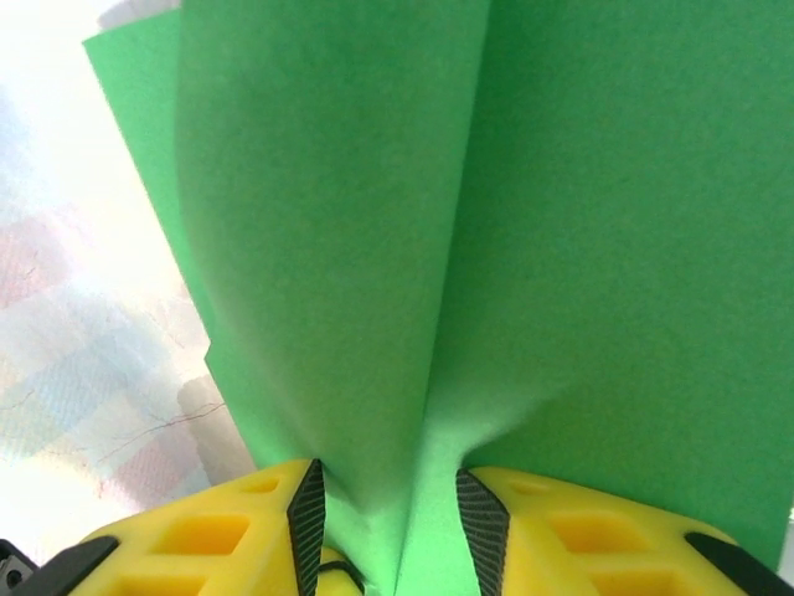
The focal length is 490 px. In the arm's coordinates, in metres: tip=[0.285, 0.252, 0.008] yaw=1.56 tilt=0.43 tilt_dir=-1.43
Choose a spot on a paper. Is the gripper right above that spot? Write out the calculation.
Paper: pixel (496, 186)
Spot straight below the gripper: (399, 483)
Error right in the image: about 0.012 m
Error up in the image: about 0.059 m
Image right, in the arm's axes = (cos(yaw), sin(yaw)) = (cos(1.56), sin(1.56)) = (0.011, 1.000)
Image up, in the arm's axes = (-sin(yaw), cos(yaw)) = (-1.000, 0.011)
Move = error right * image right + error up * image up = 0.012 * (0.011, 1.000) + 0.059 * (-1.000, 0.011) = (-0.059, 0.013) m
New position = tip + move = (0.285, 0.252) + (-0.059, 0.013) = (0.226, 0.265) m
Length of the move = sqrt((-0.059)^2 + 0.013^2) = 0.060 m
Lined up (within 0.02 m)? 0.060 >= 0.02, so no
